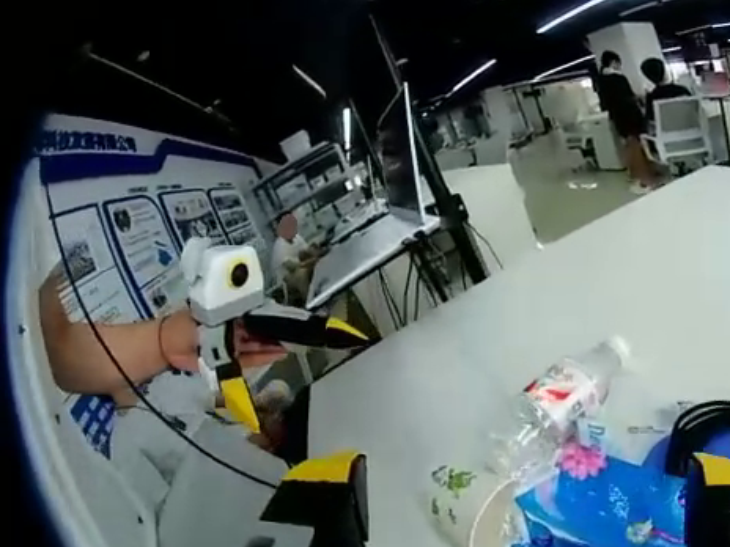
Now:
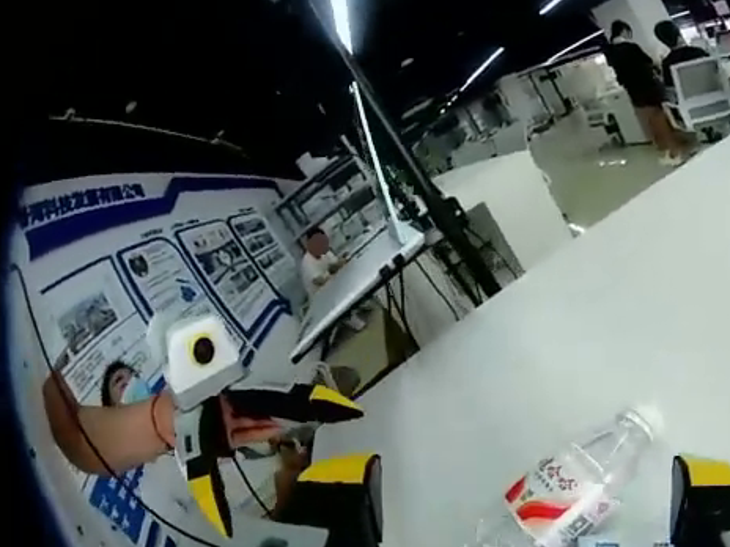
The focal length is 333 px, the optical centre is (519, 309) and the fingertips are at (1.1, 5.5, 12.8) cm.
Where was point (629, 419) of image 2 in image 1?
[608, 346]
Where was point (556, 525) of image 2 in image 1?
[563, 405]
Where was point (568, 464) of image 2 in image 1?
[568, 366]
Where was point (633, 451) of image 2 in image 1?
[610, 370]
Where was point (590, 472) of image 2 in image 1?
[583, 373]
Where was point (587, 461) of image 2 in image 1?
[580, 367]
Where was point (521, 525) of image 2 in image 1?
[537, 408]
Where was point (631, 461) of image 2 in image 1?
[608, 376]
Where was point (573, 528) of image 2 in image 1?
[574, 410]
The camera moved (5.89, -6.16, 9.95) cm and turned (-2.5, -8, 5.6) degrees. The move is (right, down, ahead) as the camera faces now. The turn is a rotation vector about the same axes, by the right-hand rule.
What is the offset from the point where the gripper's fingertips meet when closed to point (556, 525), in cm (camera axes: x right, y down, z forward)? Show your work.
Match in image 1: (563, 405)
Lens distortion: too large to triangulate
Estimated depth ≈ 15.9 cm
Right of the camera ≈ 2.1 cm
Down from the camera ≈ 12.3 cm
Offset = (right, down, depth) - fingertips = (2.1, 12.3, 15.9) - (1.1, 5.5, 12.8) = (1.0, 6.8, 3.1) cm
Between the fingers? no
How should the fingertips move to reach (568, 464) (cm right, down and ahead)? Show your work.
Match in image 1: (568, 366)
Lens distortion: too large to triangulate
Estimated depth ≈ 18.4 cm
Right of the camera ≈ 3.0 cm
Down from the camera ≈ 9.4 cm
Offset = (right, down, depth) - fingertips = (3.0, 9.4, 18.4) - (1.1, 5.5, 12.8) = (1.9, 3.9, 5.6) cm
Between the fingers? no
